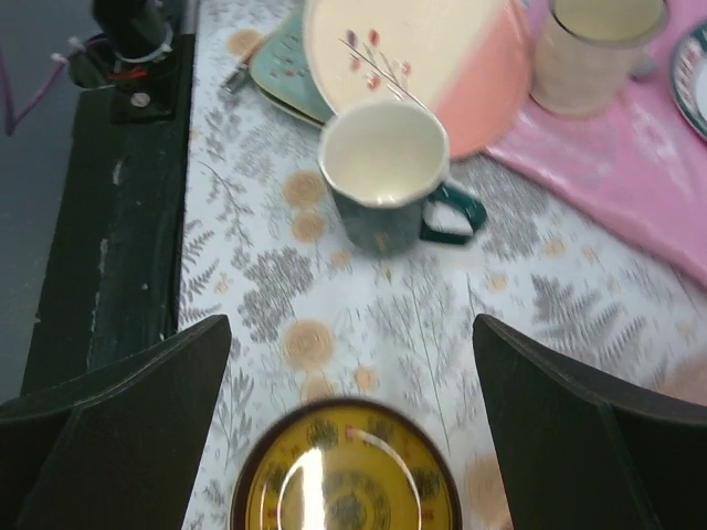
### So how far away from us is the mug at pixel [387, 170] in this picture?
28.1cm.

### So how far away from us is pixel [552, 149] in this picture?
37.7cm.

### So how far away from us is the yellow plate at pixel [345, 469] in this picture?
30.1cm.

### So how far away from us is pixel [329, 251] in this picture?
37.7cm.

